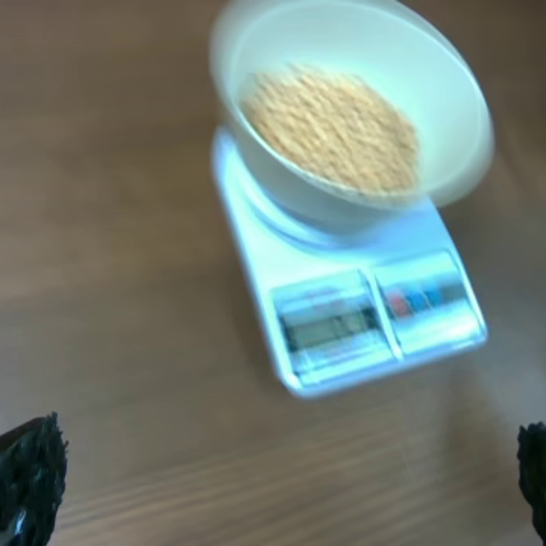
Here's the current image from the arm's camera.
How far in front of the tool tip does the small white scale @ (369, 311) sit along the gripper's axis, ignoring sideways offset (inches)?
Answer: 8 in ahead.
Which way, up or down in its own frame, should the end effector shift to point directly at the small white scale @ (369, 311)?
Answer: Go down.
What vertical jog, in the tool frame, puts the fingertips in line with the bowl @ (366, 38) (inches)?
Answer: You need 3 in up.
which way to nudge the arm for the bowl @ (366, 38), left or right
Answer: Right for the bowl @ (366, 38).
